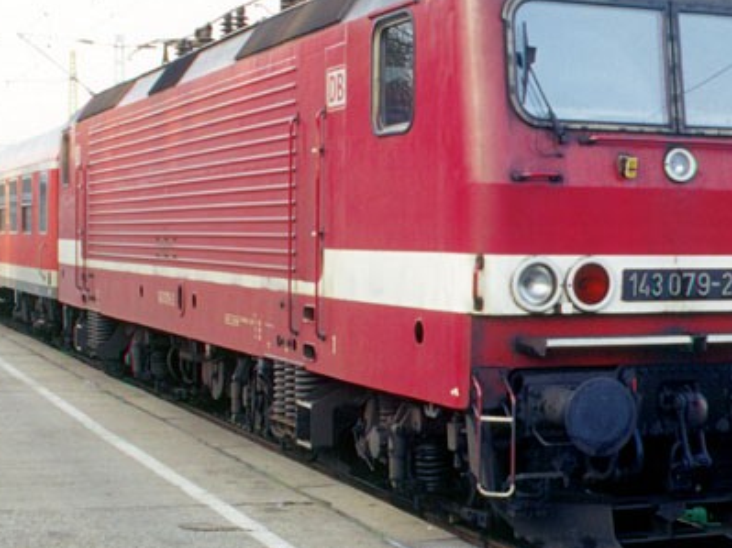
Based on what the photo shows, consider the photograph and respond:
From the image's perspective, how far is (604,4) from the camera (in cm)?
767

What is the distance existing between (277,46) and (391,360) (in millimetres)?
3153

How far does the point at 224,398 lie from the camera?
570 inches

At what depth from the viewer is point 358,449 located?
9349mm

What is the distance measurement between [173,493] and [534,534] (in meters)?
3.05

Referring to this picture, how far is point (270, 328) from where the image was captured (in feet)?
33.9

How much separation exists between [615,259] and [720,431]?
46.6 inches

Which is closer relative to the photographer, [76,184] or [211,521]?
[211,521]

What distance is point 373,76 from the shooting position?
834 centimetres

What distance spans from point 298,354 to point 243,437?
9.44ft

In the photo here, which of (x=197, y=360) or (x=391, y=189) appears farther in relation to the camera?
(x=197, y=360)

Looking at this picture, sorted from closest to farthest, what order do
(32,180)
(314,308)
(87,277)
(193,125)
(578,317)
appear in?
(578,317) < (314,308) < (193,125) < (87,277) < (32,180)

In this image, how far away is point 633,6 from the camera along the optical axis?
7.74 meters

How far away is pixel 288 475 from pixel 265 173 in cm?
223

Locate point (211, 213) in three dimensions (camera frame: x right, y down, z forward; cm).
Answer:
(-131, -52, 1217)

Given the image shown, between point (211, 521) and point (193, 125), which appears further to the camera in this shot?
point (193, 125)

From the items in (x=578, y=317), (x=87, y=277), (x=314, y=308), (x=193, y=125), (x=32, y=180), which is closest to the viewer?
(x=578, y=317)

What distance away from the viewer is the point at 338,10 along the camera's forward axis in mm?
9057

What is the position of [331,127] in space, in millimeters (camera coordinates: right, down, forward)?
(-220, -938, 9049)

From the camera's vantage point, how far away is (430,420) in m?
8.21

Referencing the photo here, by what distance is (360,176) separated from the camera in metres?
8.55

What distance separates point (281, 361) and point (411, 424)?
7.23 feet

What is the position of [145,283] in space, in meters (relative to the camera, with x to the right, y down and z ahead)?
(-2.26, 0.10, 14.70)
